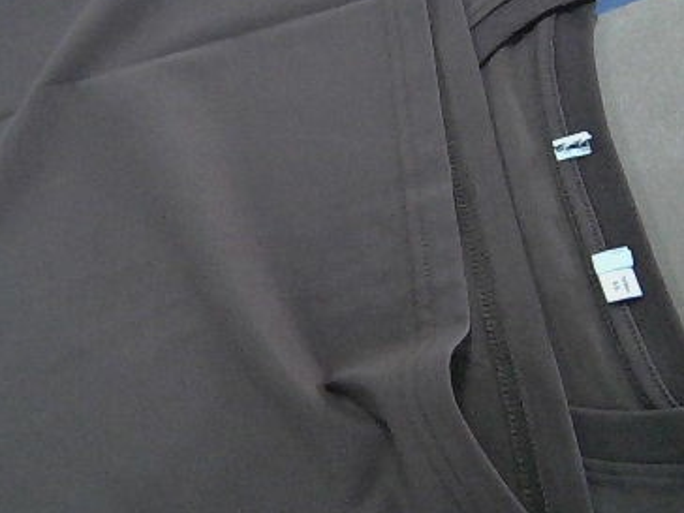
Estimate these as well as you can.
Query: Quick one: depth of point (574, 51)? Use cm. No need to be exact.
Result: 35 centimeters
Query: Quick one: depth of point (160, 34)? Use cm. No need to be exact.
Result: 43 centimeters
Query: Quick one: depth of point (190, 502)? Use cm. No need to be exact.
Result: 34 centimeters
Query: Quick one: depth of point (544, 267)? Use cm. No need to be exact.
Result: 32 centimeters
